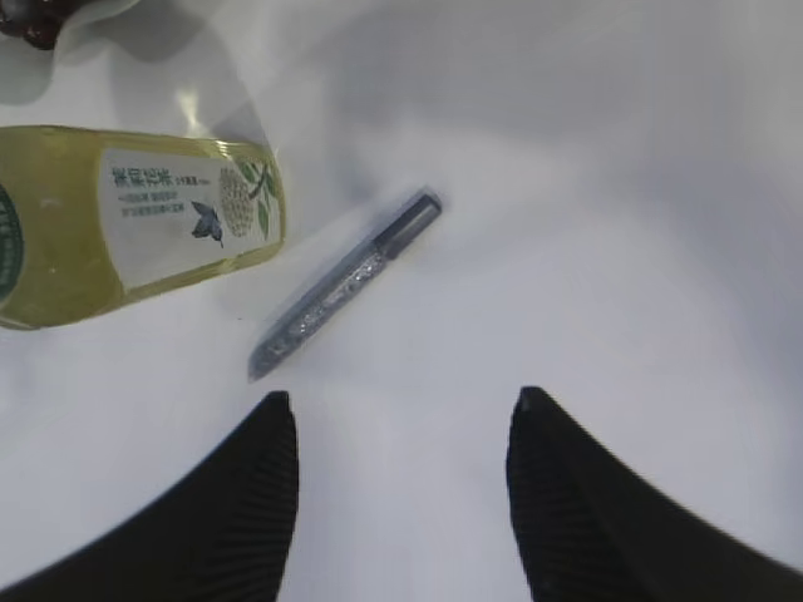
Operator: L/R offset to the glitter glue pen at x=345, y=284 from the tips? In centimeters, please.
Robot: Left: 2.2 centimeters
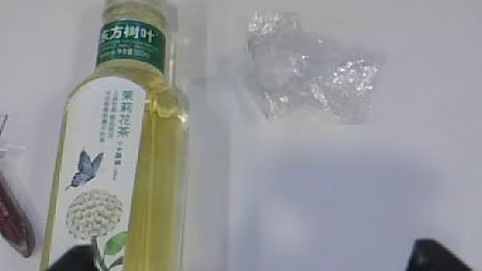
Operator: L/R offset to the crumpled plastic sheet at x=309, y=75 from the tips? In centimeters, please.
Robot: Right: 4.2 centimeters
